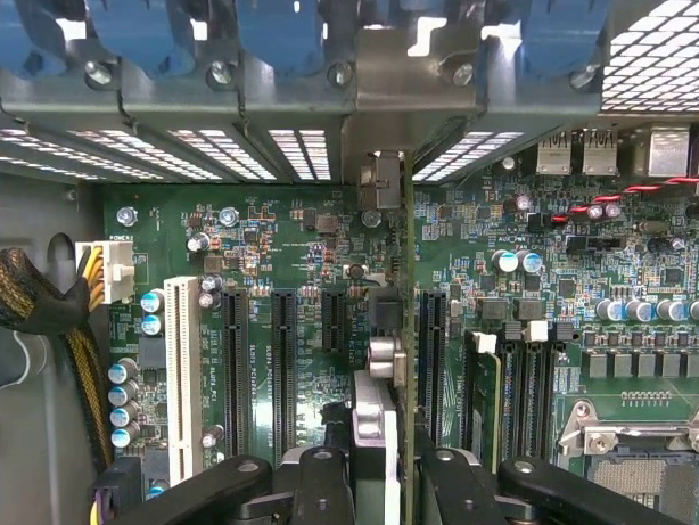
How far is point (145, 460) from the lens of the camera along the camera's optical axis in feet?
0.612

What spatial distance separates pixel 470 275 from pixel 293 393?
0.295 feet

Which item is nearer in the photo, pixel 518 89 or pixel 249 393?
pixel 518 89

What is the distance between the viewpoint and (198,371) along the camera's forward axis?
185 mm

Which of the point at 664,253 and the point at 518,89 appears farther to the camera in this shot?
the point at 664,253

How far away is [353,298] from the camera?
18.8cm

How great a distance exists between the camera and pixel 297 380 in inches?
7.43

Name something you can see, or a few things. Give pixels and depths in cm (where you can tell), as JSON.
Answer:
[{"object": "blue retainer clips", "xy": [277, 34], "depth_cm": 6.5}, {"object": "case", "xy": [270, 154], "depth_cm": 11.7}, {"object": "memory sockets", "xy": [520, 380], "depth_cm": 18.9}, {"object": "gpu", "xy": [408, 369]}]

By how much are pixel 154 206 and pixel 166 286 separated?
0.036 meters

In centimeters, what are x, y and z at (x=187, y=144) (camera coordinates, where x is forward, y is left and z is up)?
(10.4, 3.8, 2.7)

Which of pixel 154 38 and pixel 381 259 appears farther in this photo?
pixel 381 259

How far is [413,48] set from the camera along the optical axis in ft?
0.243

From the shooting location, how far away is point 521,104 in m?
0.077

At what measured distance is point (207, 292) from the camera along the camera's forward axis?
0.178 meters

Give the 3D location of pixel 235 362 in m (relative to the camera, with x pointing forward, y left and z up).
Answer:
(0.184, 0.047, -0.041)

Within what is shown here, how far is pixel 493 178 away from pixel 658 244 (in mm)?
74

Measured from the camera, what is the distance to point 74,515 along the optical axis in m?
0.173

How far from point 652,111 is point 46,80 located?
0.562ft
